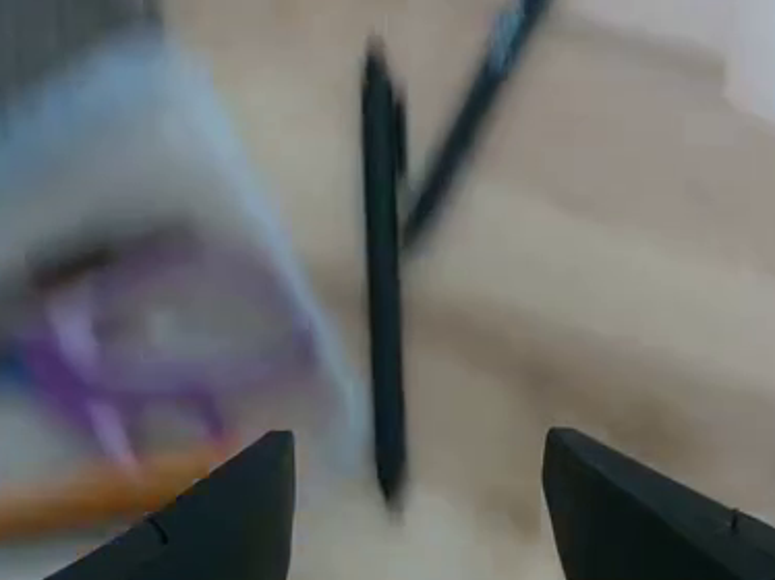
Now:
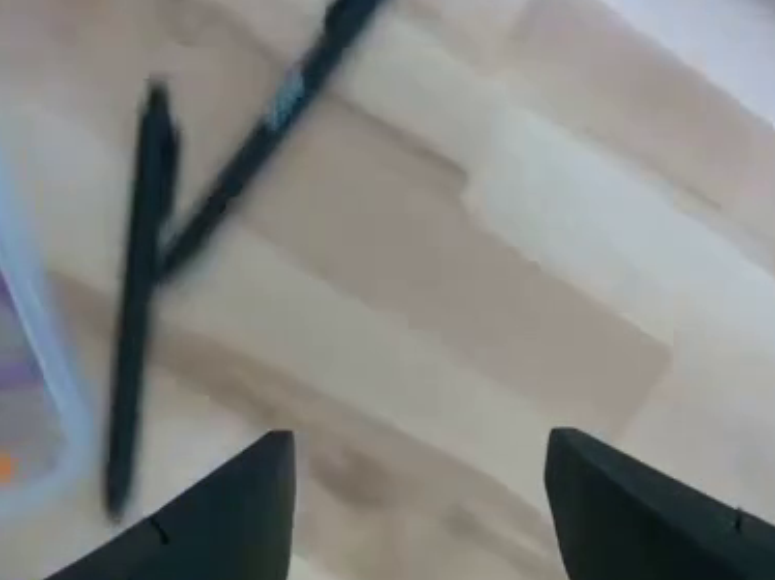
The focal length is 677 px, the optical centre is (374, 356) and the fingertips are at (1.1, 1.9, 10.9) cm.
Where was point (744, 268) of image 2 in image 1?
out of view
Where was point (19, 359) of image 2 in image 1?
[294, 346]
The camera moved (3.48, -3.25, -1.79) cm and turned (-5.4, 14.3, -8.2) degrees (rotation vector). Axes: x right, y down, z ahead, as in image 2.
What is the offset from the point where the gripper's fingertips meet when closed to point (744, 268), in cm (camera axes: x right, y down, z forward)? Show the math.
In image 1: out of view, so can't triangulate
Depth by eye ≈ 24.5 cm
Right of the camera = (x − centre x) × depth / focal length = (744 − 374) × 24.5 / 677 = 13.4 cm
Down from the camera = (y − centre y) × depth / focal length = (268 − 356) × 24.5 / 677 = -3.2 cm
From the fingertips = (right, down, depth) − fingertips = (13.4, -3.2, 24.5) − (1.1, 1.9, 10.9) = (12.3, -5.1, 13.6) cm
Between the fingers? no
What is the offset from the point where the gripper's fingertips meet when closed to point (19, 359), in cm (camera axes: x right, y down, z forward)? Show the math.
In image 1: (294, 346)
Lens distortion: small
With the camera's turn undone = (294, 346) rotated by (5.4, -14.3, 8.2) degrees = (120, 254)
Disparity in y = 254 − 359 = -105 px
Pixels from centre = 254 − 356 = -102 px
Depth = (focal length × move down − pixels from centre × move ahead) / disparity = (677 × (-3.25) − (-102) × (-1.79)) / (-105) = (-2200.25 − 182.58) / (-105) = -2382.83 / (-105) = 22.7 cm
Right of the camera = (x − centre x) × depth / focal length = (19 − 374) × 22.7 / 677 = -11.9 cm
Down from the camera = (y − centre y) × depth / focal length = (359 − 356) × 22.7 / 677 = 0.1 cm
From the fingertips = (right, down, depth) − fingertips = (-11.9, 0.1, 22.7) − (1.1, 1.9, 10.9) = (-13.0, -1.8, 11.8) cm
Between the fingers? no
